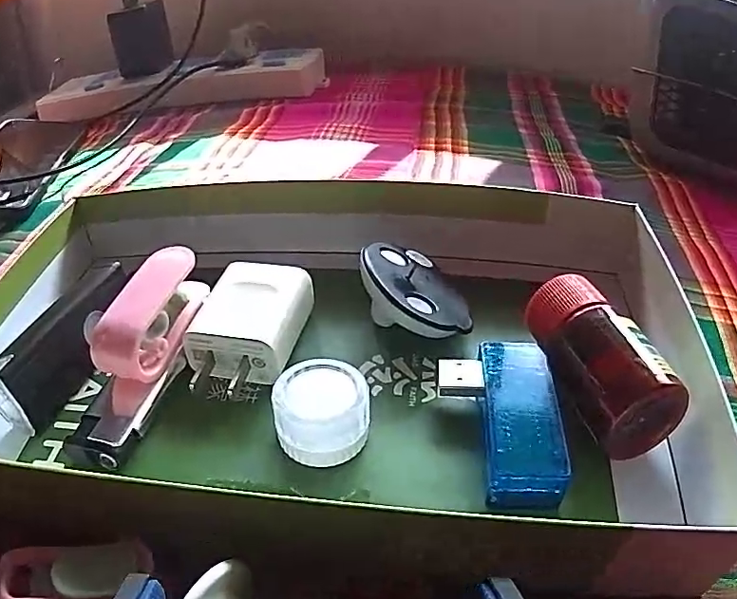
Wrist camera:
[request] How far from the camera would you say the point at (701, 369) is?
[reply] About 15.3 cm
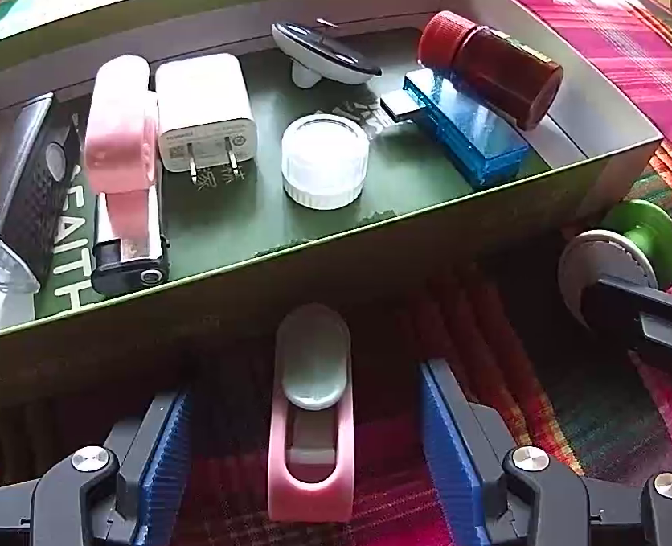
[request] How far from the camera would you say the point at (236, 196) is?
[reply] About 16.0 cm
